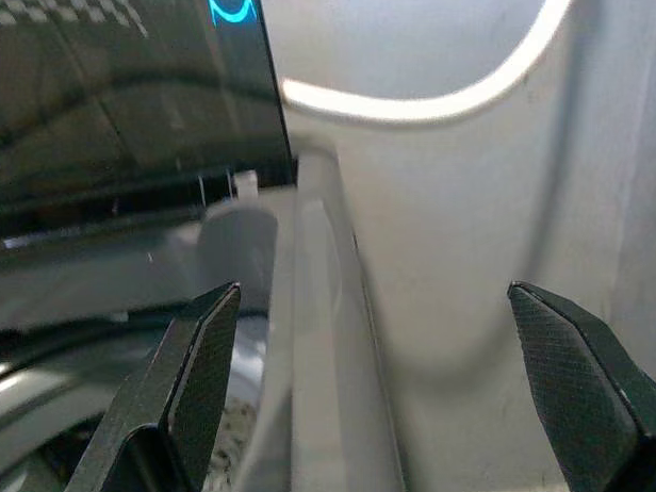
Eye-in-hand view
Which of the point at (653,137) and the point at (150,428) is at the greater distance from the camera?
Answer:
The point at (653,137).
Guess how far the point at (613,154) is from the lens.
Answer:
Approx. 488 mm.
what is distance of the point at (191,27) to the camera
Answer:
Approx. 277 mm.
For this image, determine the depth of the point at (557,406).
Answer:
Approx. 90 mm.
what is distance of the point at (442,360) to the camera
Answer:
Approx. 652 mm.
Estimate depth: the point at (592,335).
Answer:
Approx. 83 mm.
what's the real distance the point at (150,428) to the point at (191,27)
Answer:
Approx. 277 mm.
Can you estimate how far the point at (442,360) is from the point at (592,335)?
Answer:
Approx. 602 mm.
